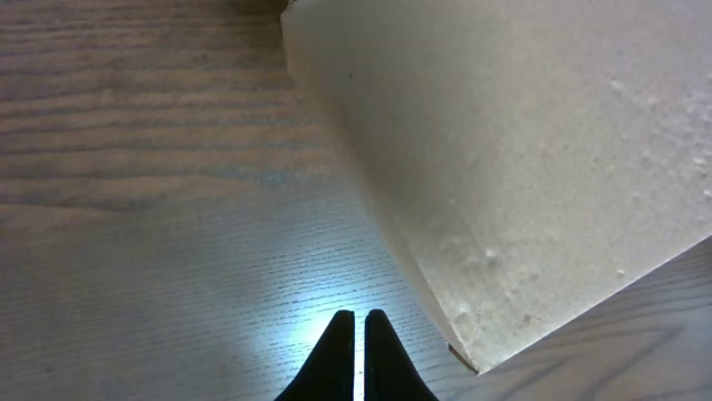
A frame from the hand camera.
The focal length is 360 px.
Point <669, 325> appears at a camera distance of 11.9 inches.
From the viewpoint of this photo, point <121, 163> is 8.3 inches away.
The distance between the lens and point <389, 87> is 4.7 inches.
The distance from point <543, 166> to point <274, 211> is 6.3 inches.
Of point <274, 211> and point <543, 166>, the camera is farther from point <274, 211>.
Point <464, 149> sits 4.7 inches from the camera.
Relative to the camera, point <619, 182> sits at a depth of 4.7 inches.
